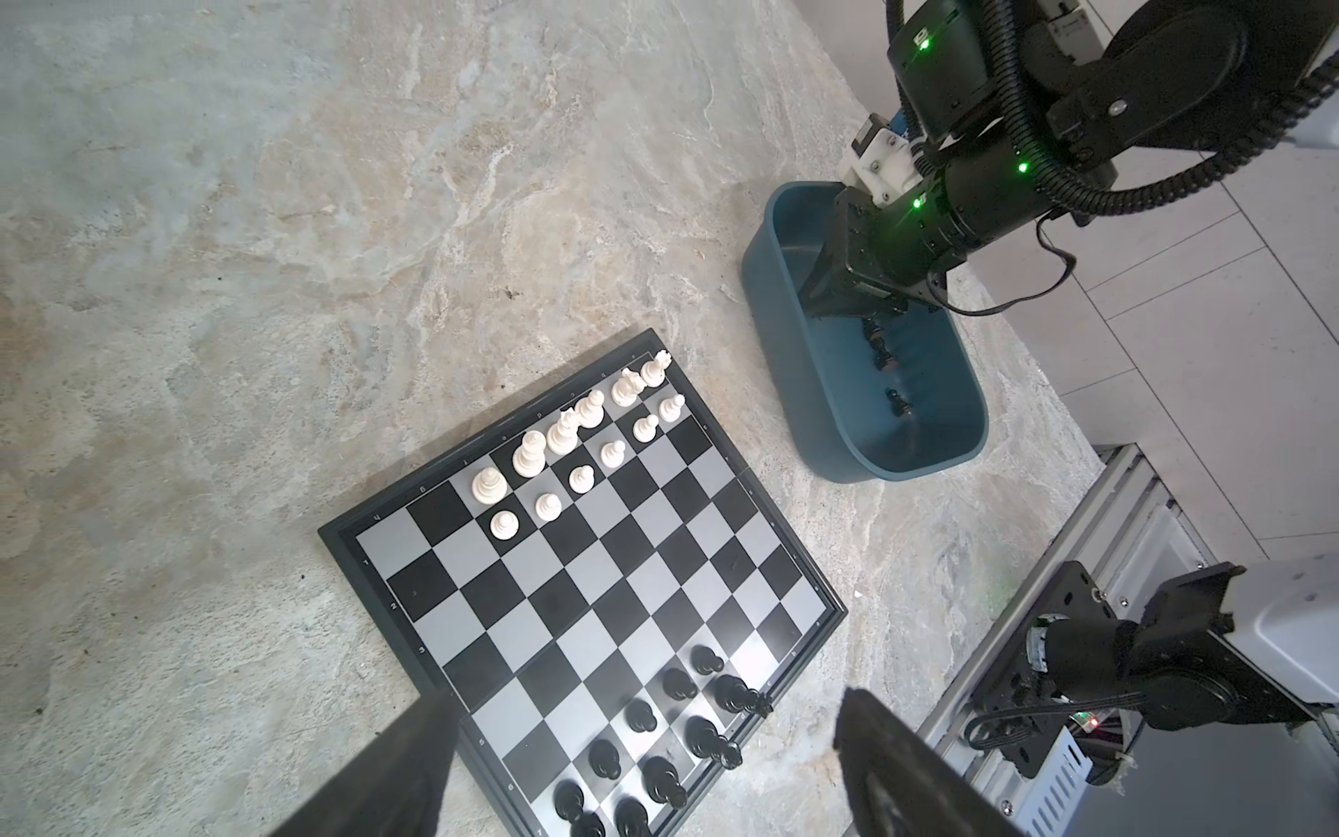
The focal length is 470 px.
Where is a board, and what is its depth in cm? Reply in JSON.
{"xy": [551, 620], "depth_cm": 28.1}
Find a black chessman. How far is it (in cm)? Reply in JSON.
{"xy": [708, 745], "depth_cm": 27.9}
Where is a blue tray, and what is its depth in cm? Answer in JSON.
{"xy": [806, 373], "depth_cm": 36.1}
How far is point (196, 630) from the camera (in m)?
0.244
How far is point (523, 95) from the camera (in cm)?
41.2
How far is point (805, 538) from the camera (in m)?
0.381
